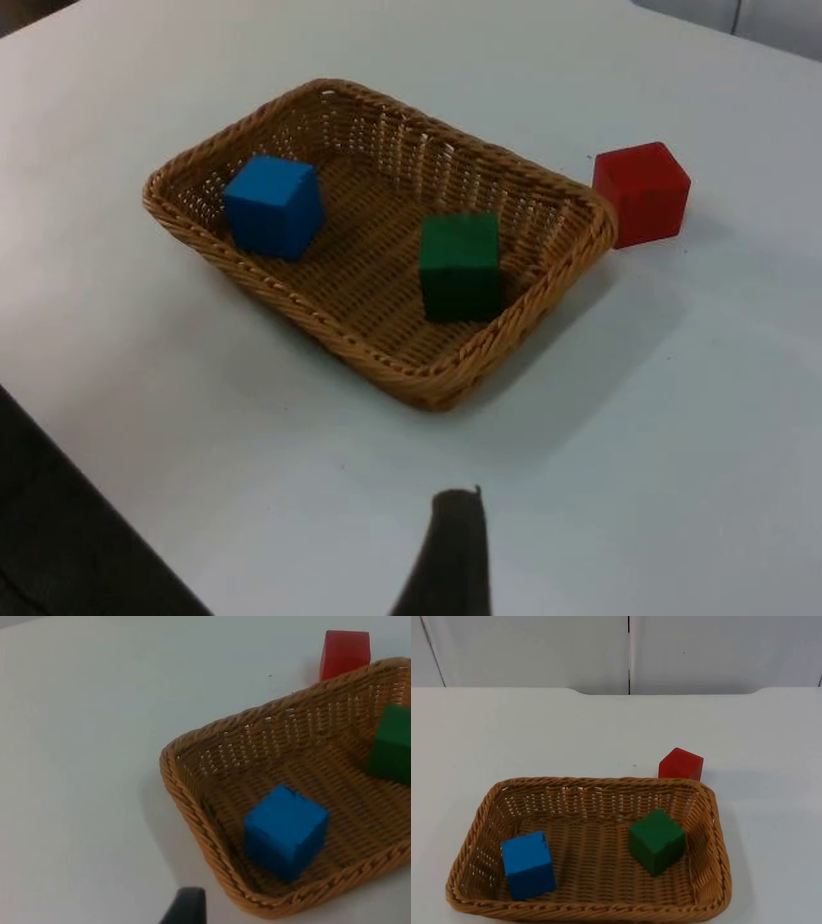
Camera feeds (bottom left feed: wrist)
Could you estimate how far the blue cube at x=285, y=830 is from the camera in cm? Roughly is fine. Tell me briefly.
The camera is 40 centimeters from the blue cube at x=285, y=830.
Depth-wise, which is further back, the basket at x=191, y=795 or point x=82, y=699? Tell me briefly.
Point x=82, y=699 is the more distant one.
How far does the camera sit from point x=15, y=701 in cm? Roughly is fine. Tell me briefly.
Around 60 centimeters.
